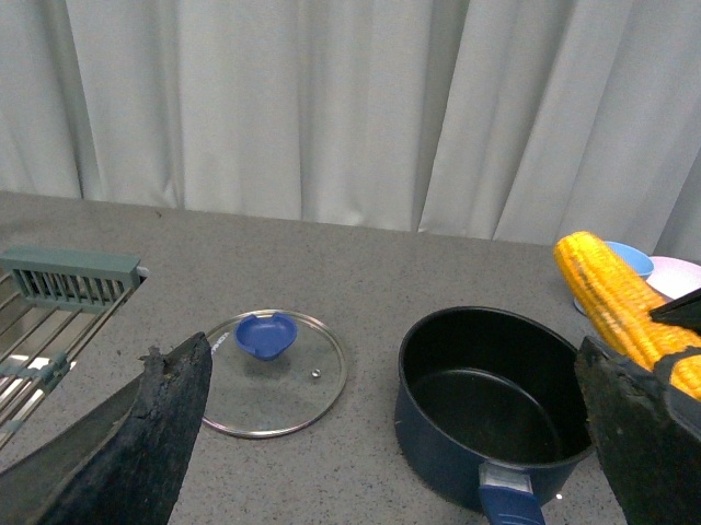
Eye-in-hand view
> Quick one: depth of pixel (352, 140)?
665 mm
> Measure how far pixel (461, 335) and pixel (495, 470) are from each other.
165 mm
> Camera-to-pixel (495, 470) range?
297 mm
> Pixel (127, 233) is how far from pixel (352, 140)?
379 mm
